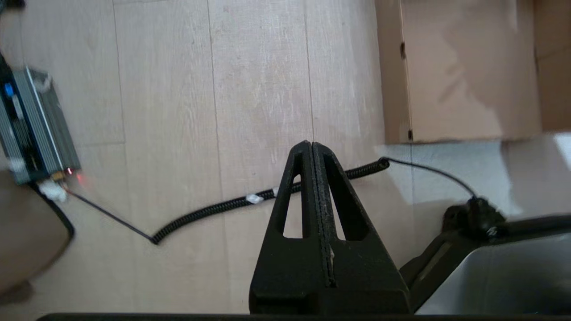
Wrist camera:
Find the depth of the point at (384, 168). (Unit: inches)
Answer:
about 21.1 inches
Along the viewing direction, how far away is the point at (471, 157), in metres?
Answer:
about 0.605 metres
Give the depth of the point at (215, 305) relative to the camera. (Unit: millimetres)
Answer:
about 622 millimetres
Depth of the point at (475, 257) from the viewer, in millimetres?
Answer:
about 346 millimetres
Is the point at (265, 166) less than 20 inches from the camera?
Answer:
no
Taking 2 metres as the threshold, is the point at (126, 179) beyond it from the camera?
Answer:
no
